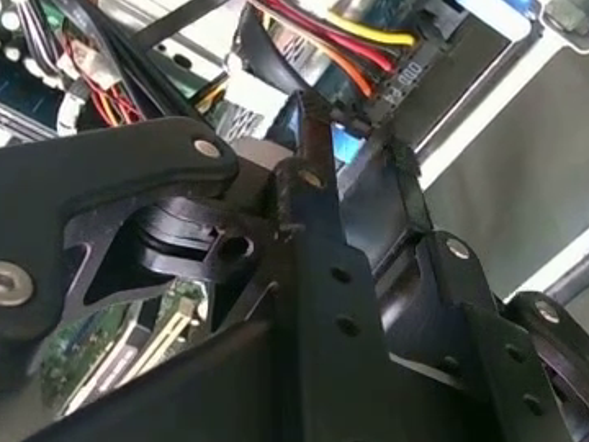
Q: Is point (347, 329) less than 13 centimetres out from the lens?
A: yes
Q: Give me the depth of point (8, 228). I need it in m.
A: 0.08
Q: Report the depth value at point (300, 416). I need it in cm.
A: 7
